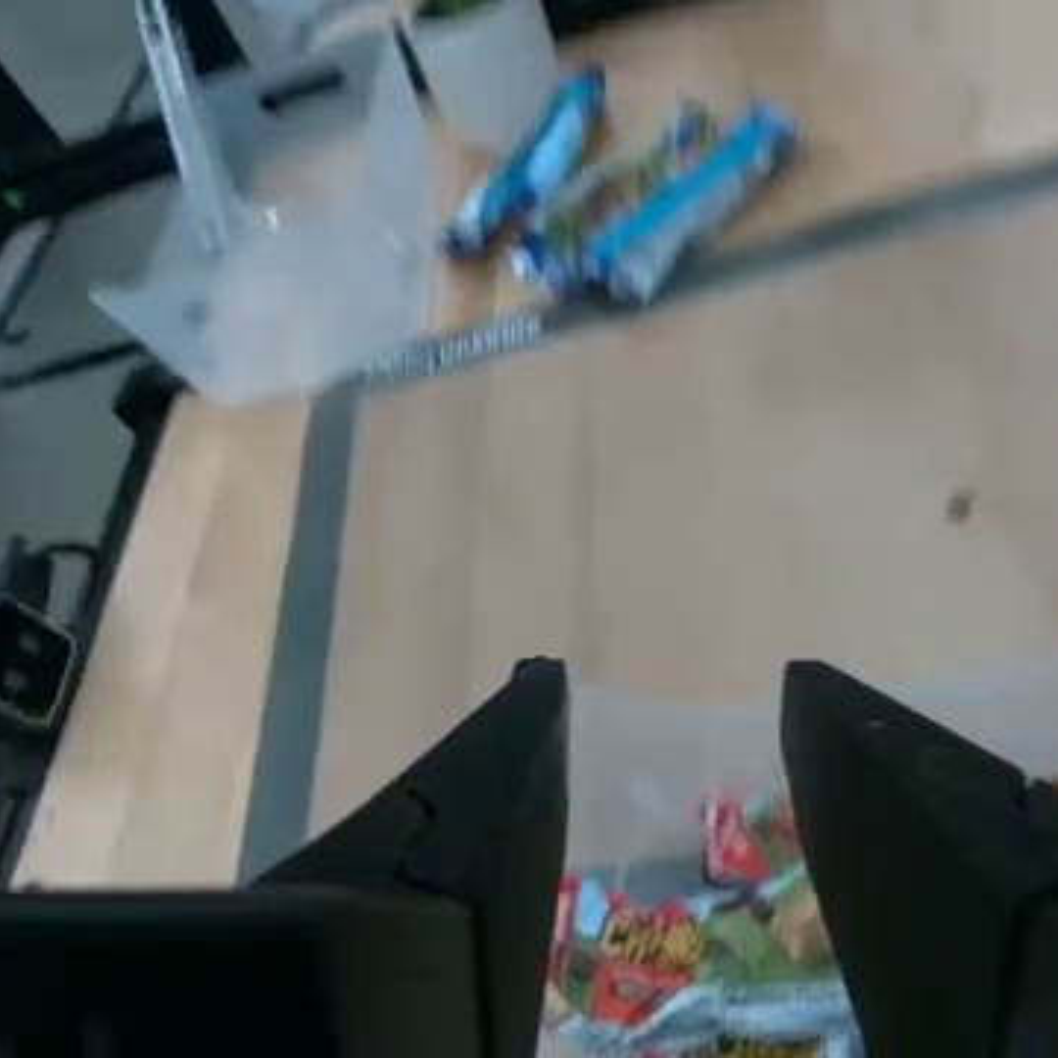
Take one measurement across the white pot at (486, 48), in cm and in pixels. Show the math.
Actual span ≈ 7.1 cm
Edge pixels: (433, 92), (556, 61)
Span in pixels = √((556 - 433)² + (92 - 61)²) = 127 px
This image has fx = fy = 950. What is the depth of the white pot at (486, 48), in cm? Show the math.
Depth = focal length × actual span / span in pixels = 950 × 7.1 / 127 = 53.1 cm
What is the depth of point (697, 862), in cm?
28.8
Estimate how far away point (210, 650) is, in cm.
40.1
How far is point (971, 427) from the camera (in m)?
0.35
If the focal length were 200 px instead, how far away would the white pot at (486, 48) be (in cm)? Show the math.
Depth = focal length × actual span / span in pixels = 200 × 7.1 / 127 = 11.2 cm
